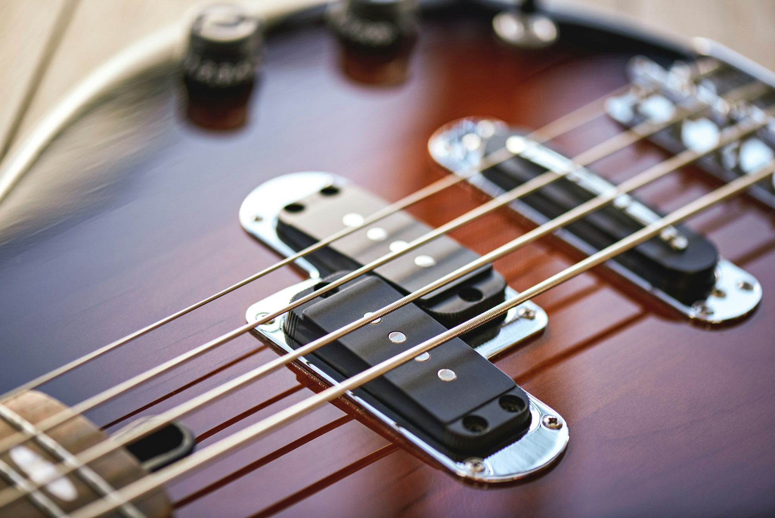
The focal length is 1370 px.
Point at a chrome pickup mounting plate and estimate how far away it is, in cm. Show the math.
Position in the image: (469, 154)
Endpoints: (439, 129), (751, 310)
Size in the image = sqrt((751 - 439)^2 + (310 - 129)^2) = 361 px
Real size: about 10.5 cm
Distance = focal length * real size / size in the image = 1370 * 10.5 / 361 = 39.8 cm
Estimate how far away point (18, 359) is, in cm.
33.5
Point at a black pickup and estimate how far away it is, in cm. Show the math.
Position in the image: (610, 229)
Endpoints: (485, 152), (713, 284)
Size in the image = sqrt((713 - 485)^2 + (284 - 152)^2) = 263 px
Real size: about 7.4 cm
Distance = focal length * real size / size in the image = 1370 * 7.4 / 263 = 38.5 cm
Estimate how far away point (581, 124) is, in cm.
44.3
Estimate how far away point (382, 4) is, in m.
0.460
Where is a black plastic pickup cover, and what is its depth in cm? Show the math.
Position in the image: (414, 382)
Endpoints: (296, 295), (519, 435)
Size in the image = sqrt((519 - 296)^2 + (435 - 295)^2) = 263 px
Real size: about 6.3 cm
Distance = focal length * real size / size in the image = 1370 * 6.3 / 263 = 32.8 cm
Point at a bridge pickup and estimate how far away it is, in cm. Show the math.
Position in the image: (644, 263)
Endpoints: (442, 128), (751, 309)
Size in the image = sqrt((751 - 442)^2 + (309 - 128)^2) = 358 px
Real size: about 10.1 cm
Distance = focal length * real size / size in the image = 1370 * 10.1 / 358 = 38.7 cm
